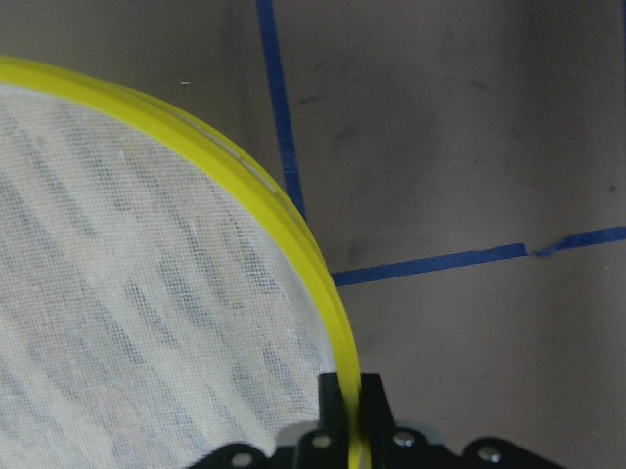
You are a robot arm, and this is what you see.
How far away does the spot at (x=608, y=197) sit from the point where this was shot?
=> approximately 316 mm
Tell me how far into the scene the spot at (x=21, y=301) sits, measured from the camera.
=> approximately 177 mm
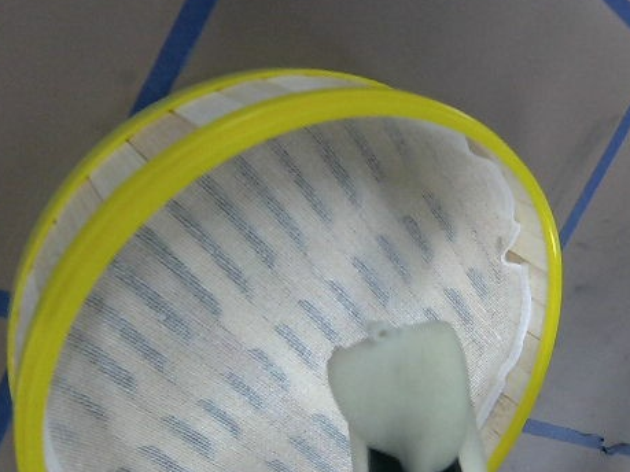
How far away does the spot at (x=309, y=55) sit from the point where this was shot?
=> approximately 256 mm
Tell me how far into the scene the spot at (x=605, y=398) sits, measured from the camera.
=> approximately 437 mm
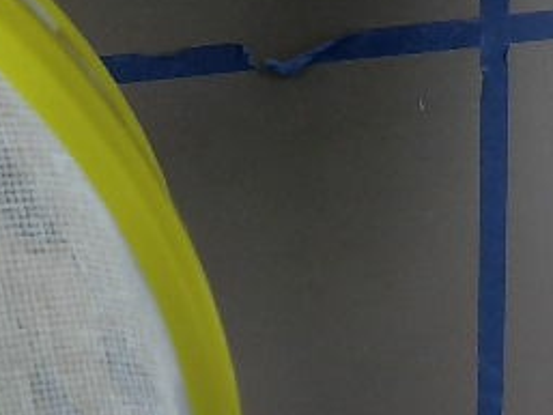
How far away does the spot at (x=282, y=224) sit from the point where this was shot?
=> approximately 355 mm
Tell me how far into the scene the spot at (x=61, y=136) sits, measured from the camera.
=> approximately 95 mm
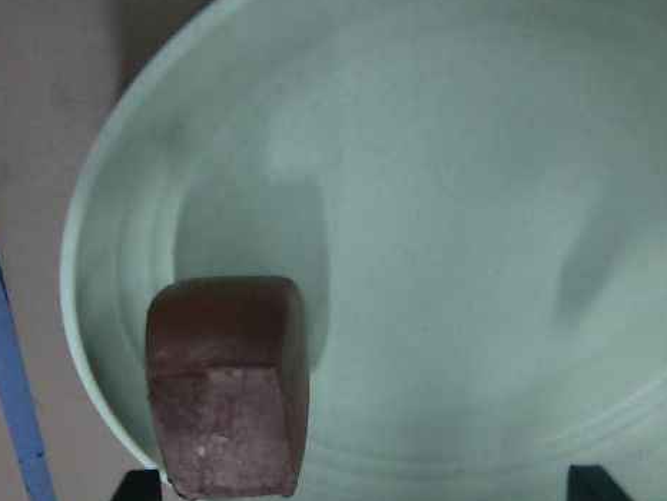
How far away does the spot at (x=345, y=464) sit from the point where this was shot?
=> approximately 220 mm
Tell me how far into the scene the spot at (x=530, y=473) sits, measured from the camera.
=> approximately 223 mm
